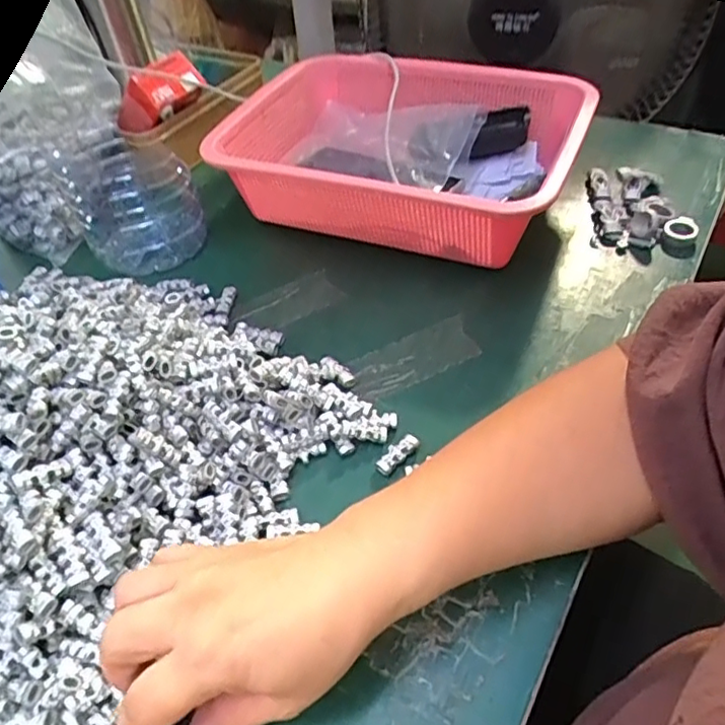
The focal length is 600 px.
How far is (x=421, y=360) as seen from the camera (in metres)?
0.434

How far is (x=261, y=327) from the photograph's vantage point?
47.8 centimetres

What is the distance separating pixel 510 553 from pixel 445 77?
1.560 feet

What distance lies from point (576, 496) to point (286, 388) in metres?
0.194

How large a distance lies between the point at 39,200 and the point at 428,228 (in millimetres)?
352

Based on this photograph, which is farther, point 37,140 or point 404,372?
point 37,140

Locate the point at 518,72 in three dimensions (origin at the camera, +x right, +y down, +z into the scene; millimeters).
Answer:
(141, -262, 544)

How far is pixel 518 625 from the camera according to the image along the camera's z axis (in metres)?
0.306

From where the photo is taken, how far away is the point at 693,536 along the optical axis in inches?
11.53

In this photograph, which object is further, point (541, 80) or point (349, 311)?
point (541, 80)

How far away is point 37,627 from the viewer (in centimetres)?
29.8

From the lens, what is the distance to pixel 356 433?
15.01 inches

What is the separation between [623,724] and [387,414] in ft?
0.686

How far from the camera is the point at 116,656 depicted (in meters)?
0.254

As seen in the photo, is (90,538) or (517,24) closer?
(90,538)

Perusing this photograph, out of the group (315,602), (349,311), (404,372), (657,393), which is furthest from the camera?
(349,311)

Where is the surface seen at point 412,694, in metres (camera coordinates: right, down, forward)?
(0.024, 0.159, 0.289)

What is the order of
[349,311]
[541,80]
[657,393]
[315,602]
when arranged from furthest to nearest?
[541,80]
[349,311]
[657,393]
[315,602]

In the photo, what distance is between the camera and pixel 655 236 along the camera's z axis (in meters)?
0.501

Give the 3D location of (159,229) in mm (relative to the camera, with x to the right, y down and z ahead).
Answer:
(-187, -123, 556)

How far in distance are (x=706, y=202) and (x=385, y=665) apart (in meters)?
0.487

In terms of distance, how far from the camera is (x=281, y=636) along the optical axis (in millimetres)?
241

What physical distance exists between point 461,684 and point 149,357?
0.833ft
